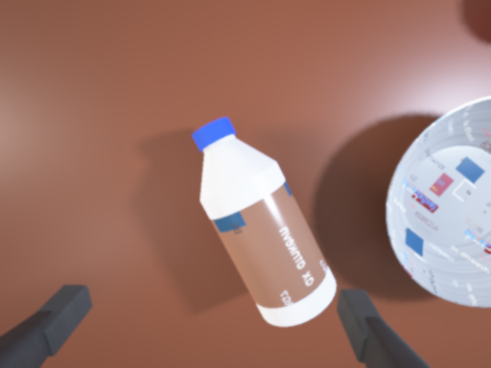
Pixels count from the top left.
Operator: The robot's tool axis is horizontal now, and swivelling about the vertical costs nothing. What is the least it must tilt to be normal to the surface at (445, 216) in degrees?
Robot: 90°
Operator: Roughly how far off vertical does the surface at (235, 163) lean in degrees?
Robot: 53°
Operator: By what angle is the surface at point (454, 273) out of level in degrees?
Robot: 46°
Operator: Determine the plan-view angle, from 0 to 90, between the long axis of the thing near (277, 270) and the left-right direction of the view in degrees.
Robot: 63°
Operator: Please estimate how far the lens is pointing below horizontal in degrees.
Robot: 82°
